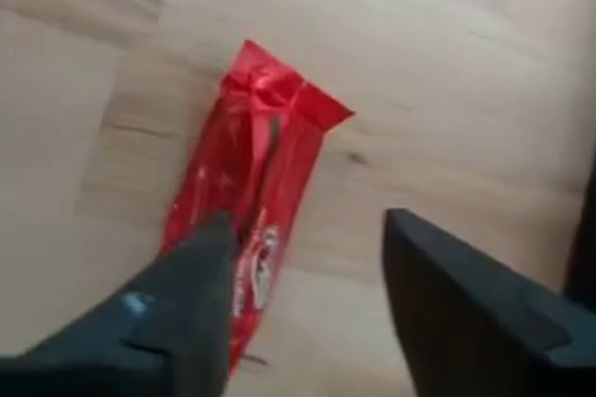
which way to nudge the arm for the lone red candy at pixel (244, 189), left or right Left.
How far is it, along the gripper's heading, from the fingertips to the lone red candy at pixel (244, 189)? Roughly 2.9 cm.
